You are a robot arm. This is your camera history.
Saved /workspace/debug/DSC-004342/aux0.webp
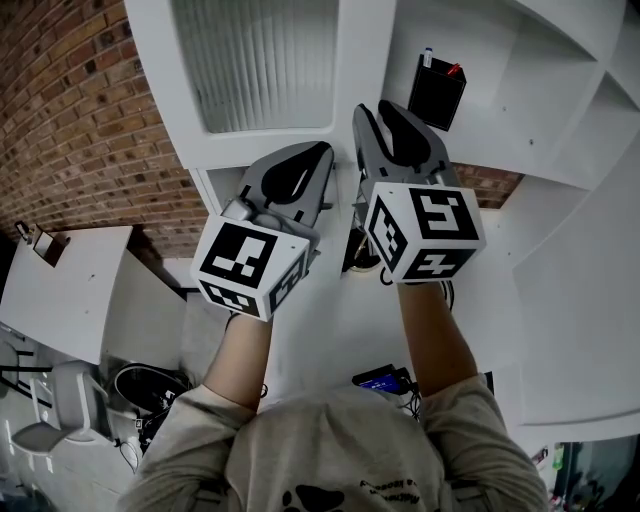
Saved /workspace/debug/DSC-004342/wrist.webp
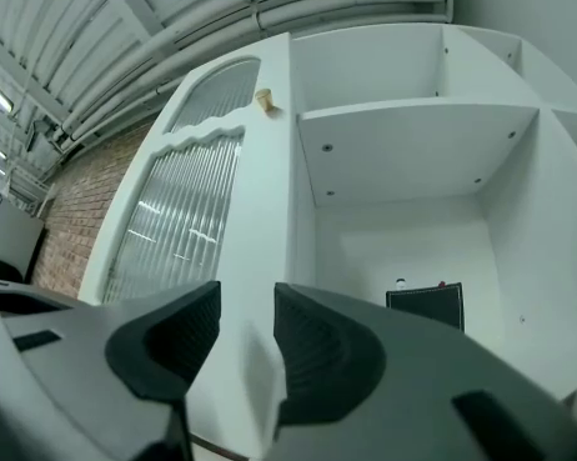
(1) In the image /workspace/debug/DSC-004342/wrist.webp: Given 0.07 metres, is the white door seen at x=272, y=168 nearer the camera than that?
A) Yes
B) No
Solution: B
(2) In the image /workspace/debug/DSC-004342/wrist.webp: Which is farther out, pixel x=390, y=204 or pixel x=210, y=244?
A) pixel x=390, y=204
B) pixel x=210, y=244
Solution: A
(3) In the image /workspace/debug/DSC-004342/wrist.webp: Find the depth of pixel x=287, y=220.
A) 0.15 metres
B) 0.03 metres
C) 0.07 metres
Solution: A
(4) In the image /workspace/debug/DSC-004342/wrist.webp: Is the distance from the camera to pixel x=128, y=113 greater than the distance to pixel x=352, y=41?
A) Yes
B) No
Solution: A
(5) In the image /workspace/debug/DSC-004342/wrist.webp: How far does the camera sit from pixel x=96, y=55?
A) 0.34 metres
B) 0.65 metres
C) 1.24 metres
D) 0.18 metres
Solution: B
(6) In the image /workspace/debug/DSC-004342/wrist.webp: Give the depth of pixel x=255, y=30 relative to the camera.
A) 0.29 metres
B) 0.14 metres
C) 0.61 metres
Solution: C
